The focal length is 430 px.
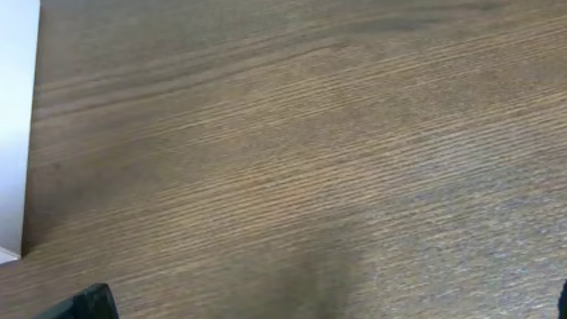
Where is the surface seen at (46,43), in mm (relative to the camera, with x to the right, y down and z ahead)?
(-150, -74, 287)

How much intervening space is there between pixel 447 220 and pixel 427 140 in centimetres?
4.3

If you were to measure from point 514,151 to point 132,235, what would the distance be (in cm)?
18.6

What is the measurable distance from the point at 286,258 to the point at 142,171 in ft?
0.291

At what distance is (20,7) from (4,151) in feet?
0.356

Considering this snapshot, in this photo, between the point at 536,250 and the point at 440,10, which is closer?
the point at 536,250

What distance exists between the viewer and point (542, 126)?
20.3cm

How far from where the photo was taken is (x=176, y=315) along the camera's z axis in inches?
7.43

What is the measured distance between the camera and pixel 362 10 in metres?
0.261

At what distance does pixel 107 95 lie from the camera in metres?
0.257

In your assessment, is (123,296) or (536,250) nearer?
(536,250)

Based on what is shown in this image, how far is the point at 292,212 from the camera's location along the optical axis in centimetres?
20.3

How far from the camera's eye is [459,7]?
9.87 inches

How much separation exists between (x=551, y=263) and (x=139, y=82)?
23.1 centimetres

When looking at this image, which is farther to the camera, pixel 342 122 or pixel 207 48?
pixel 207 48

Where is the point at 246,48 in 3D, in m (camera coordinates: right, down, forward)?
(-0.022, -0.066, 0.259)

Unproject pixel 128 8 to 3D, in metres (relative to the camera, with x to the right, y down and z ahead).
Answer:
(-0.101, -0.100, 0.293)

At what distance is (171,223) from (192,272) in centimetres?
2.7

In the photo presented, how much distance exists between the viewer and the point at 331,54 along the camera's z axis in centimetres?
24.7

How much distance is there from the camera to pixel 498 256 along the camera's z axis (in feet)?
0.581

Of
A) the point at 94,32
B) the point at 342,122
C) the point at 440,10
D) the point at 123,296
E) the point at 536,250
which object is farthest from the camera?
the point at 94,32

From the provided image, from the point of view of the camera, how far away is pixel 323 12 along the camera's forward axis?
0.871ft

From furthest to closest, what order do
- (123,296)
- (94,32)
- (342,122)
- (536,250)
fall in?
(94,32), (342,122), (123,296), (536,250)
